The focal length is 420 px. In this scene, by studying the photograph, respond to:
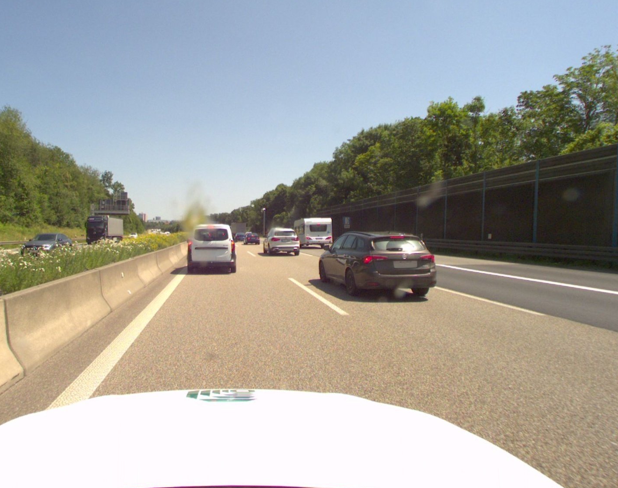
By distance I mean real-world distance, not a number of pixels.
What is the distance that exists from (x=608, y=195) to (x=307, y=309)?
16608mm

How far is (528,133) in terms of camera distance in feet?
116

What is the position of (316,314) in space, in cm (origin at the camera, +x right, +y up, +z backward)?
(4, -125, -782)

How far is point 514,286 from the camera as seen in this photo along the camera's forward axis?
12417mm

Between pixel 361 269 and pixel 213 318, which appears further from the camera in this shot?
pixel 361 269

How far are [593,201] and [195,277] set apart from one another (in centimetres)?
1690

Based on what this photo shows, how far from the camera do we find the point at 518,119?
37.8 metres

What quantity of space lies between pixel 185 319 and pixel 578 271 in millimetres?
15311

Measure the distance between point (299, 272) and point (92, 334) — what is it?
10209 mm

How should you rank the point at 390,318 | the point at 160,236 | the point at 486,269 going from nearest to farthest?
1. the point at 390,318
2. the point at 486,269
3. the point at 160,236

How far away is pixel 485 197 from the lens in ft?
89.9

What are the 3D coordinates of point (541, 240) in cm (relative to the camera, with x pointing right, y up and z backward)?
(1058, 23, -2316)

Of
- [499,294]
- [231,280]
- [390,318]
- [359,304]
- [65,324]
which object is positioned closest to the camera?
[65,324]

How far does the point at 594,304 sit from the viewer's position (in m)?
9.77

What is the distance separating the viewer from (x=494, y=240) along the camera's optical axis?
2651 centimetres

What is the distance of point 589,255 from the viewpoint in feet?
61.9

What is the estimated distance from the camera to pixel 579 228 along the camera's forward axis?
21166 millimetres

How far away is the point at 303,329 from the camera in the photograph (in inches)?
260

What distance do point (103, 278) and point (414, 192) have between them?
31162 mm

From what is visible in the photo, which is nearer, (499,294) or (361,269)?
(361,269)

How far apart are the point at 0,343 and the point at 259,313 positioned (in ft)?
14.7

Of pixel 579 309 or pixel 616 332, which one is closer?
pixel 616 332

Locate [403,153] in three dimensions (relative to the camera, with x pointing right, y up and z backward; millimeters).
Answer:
(9496, 9772, -48977)
